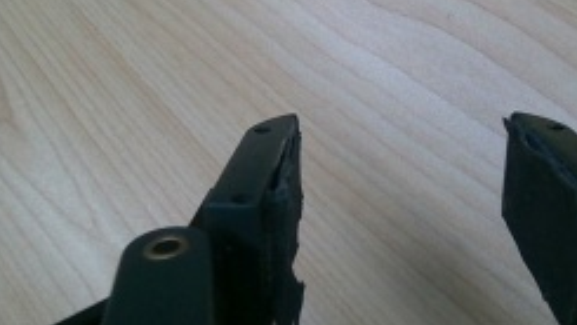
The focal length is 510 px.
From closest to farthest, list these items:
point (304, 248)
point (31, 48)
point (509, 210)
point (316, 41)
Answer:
point (509, 210)
point (304, 248)
point (316, 41)
point (31, 48)

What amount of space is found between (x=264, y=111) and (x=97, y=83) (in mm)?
57

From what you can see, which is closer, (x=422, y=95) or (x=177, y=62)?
(x=422, y=95)

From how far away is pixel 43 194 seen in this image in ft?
0.529

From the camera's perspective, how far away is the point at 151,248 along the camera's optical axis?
0.071 metres

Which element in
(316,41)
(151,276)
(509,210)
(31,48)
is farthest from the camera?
(31,48)

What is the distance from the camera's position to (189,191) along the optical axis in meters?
0.151

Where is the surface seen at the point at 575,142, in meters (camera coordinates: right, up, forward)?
(0.047, 0.003, 0.078)

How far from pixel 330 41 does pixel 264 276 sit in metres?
0.101

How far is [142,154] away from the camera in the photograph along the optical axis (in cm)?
15.8

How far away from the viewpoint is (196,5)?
0.570 feet

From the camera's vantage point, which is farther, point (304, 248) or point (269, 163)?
point (304, 248)

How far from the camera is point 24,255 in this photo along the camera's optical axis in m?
0.156

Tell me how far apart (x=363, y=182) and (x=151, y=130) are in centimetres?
6.6

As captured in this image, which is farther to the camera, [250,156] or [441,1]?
[441,1]

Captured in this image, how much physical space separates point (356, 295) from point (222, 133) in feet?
0.200

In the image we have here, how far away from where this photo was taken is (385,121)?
14.5 centimetres

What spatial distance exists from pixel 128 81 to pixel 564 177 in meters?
0.136

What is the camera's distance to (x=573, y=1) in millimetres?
144

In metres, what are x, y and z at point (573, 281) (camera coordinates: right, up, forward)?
(0.041, -0.017, 0.071)

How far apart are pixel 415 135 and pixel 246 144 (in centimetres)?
6.7

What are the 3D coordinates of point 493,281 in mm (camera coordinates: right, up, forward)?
(51, -30, 125)

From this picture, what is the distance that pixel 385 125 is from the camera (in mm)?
144
